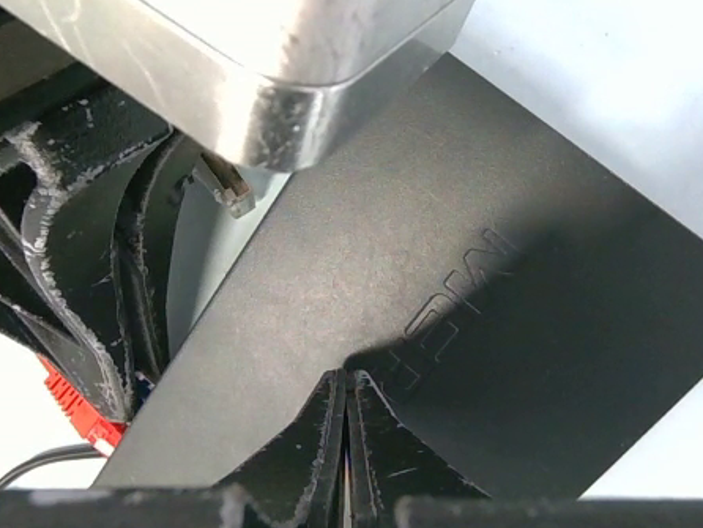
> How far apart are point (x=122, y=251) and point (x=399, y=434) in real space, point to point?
It's about 8.5 cm.
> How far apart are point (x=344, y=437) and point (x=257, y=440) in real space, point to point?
It's about 7.3 cm.
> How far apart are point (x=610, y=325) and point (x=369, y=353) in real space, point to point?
It's about 5.9 cm.
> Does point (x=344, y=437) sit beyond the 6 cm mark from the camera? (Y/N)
Y.
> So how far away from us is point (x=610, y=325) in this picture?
That's 14.3 cm.
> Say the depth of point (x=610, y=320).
Looks like 14.2 cm.
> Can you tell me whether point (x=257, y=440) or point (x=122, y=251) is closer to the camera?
I'd say point (x=122, y=251).
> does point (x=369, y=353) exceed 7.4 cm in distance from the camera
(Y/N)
Y.
